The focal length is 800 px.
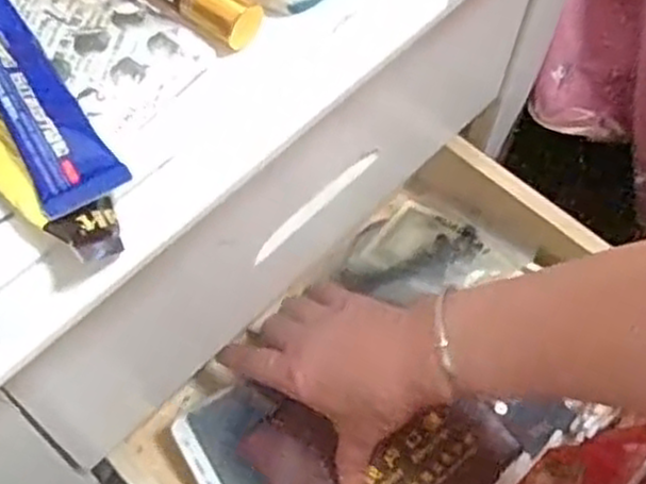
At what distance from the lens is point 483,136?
0.594 metres

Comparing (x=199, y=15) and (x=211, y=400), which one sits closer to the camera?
(x=199, y=15)

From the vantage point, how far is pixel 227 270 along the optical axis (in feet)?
1.854

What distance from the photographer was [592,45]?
571 mm

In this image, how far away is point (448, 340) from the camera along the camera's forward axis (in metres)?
0.410

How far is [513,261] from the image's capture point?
1.880ft

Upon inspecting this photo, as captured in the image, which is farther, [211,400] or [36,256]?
[211,400]

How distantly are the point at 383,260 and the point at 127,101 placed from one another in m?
0.353

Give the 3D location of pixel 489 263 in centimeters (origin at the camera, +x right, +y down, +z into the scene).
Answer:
(11.7, 1.5, 57.1)

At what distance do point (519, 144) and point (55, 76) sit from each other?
43.1 cm

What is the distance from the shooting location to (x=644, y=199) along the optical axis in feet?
2.062

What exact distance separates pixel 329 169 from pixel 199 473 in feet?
0.751

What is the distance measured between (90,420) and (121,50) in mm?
325

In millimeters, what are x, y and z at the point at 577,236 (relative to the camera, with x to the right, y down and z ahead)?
(176, -4, 566)

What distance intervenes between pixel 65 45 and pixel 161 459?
1.120 feet

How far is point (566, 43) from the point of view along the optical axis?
56.7 cm

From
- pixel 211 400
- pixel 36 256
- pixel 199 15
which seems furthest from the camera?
pixel 211 400

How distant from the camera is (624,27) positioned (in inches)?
22.27

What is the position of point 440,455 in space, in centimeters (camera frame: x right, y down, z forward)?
(7.5, 13.9, 52.6)

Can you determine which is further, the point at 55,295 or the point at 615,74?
the point at 615,74

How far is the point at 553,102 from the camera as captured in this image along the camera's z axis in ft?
1.987

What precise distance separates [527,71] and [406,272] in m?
0.164

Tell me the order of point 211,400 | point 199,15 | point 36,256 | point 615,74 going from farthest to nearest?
point 615,74 > point 211,400 > point 199,15 > point 36,256
